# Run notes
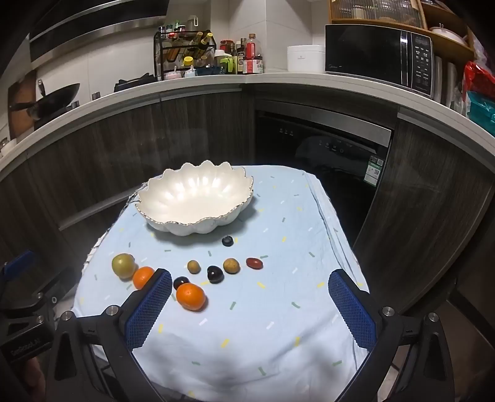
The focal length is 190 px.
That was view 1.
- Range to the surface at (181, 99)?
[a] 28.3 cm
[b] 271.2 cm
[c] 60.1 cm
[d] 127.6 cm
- [c]
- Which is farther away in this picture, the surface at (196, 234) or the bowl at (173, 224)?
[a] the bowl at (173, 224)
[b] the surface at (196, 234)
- [b]
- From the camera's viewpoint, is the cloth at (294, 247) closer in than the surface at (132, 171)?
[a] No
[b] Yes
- [b]
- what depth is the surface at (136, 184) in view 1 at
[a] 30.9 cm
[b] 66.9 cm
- [b]
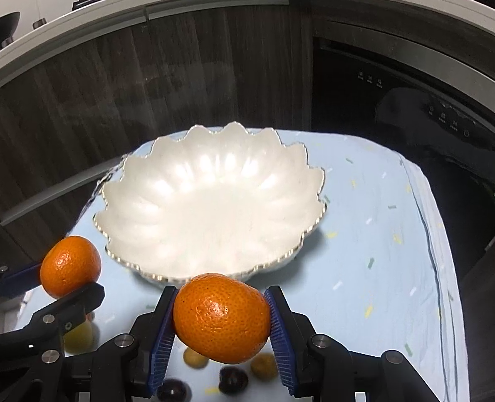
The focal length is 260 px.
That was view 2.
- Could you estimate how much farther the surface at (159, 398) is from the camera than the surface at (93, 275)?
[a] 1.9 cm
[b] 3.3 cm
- [b]
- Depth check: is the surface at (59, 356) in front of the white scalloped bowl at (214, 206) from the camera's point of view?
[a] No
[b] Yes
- [b]
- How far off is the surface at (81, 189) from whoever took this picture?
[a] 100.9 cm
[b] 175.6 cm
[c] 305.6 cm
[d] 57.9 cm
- [d]
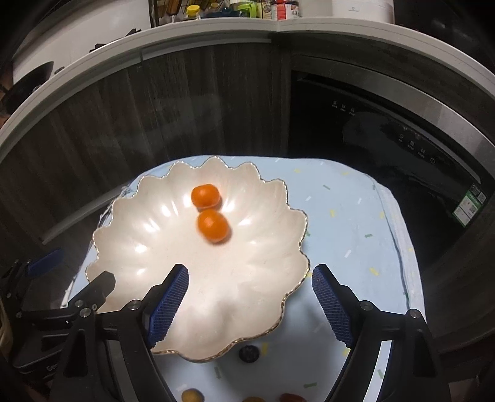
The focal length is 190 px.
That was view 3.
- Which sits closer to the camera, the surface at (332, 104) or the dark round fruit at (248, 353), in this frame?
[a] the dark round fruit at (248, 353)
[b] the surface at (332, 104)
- [a]
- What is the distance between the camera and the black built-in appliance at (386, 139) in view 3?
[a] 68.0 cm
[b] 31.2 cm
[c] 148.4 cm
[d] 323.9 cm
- [b]
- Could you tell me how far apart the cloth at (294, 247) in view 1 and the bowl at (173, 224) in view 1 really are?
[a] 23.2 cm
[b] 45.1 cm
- [a]
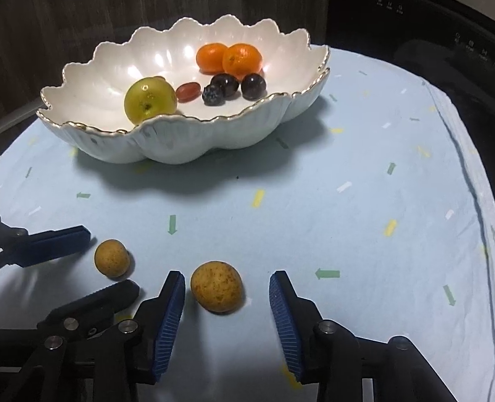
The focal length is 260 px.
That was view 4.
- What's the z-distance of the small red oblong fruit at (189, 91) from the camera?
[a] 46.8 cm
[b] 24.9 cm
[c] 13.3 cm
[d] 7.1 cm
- [b]
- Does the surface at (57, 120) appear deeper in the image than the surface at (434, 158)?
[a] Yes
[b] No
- [b]
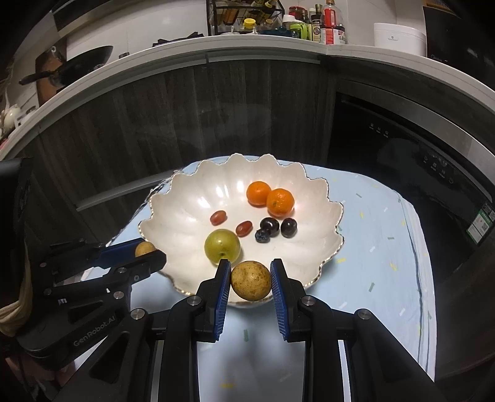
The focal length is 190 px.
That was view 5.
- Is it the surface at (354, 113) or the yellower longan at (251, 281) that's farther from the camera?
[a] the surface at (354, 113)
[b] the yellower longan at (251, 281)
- [a]
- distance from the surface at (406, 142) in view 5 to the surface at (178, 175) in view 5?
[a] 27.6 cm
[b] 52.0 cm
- [b]
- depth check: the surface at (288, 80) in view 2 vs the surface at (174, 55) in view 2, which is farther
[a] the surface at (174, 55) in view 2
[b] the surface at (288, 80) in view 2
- [b]
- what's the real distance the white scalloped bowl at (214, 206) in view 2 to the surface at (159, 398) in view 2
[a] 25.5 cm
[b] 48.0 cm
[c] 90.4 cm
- [a]
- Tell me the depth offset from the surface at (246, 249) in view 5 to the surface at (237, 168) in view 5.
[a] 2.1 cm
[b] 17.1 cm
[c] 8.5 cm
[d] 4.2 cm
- [c]
